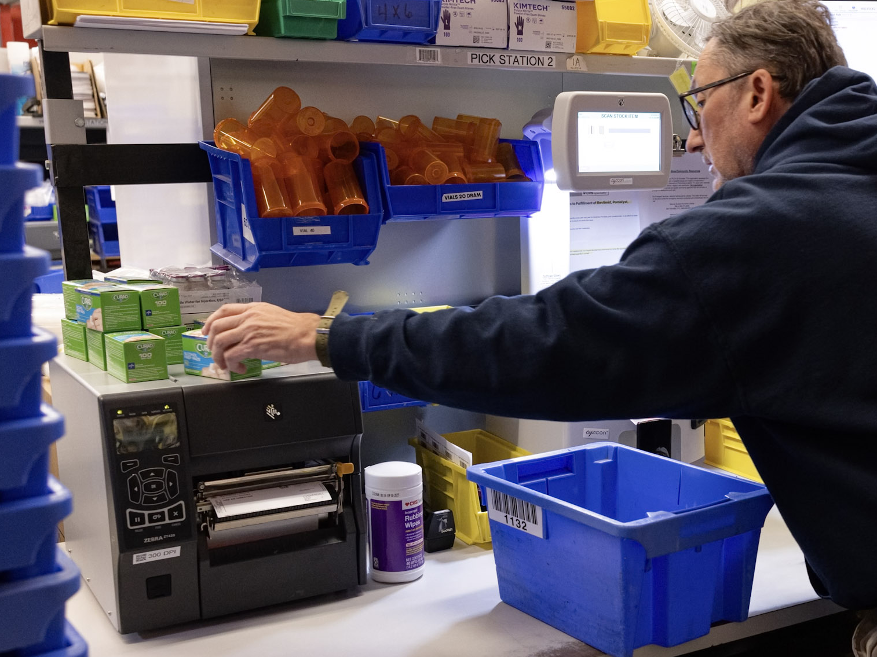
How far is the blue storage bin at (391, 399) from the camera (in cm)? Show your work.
Edge pixels: (361, 409), (427, 402)
Physical span ≈ 15.0 cm
Span in the image = √((427 − 361)² + (409 − 402)²) = 66 px
Focal length ≈ 940 px
Distance from the camera = focal length × physical span ÷ span in the image = 940 × 15.0 ÷ 66 = 213.6 cm
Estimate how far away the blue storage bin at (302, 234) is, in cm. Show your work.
Edge pixels: (214, 204), (382, 204)
Physical span ≈ 34.5 cm
Span in the image = 382 − 214 = 168 px
Distance from the camera = focal length × physical span ÷ span in the image = 940 × 34.5 ÷ 168 = 193.0 cm
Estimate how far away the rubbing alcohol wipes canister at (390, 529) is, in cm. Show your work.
Edge pixels: (393, 461), (396, 583)
Physical span ≈ 23.7 cm
Span in the image = √((396 − 393)² + (583 − 461)²) = 122 px
Distance from the camera = focal length × physical span ÷ span in the image = 940 × 23.7 ÷ 122 = 182.6 cm
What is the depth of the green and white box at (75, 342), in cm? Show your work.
Edge pixels: (74, 320), (77, 359)
Physical span ≈ 7.8 cm
Span in the image = √((77 − 74)² + (359 − 320)²) = 39 px
Distance from the camera = focal length × physical span ÷ span in the image = 940 × 7.8 ÷ 39 = 188.0 cm
